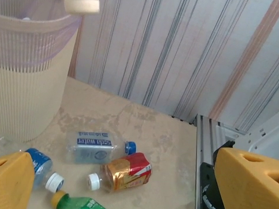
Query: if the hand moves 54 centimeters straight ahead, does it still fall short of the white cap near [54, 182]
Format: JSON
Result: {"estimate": false}
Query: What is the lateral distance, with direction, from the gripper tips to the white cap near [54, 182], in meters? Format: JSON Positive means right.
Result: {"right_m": -0.122}
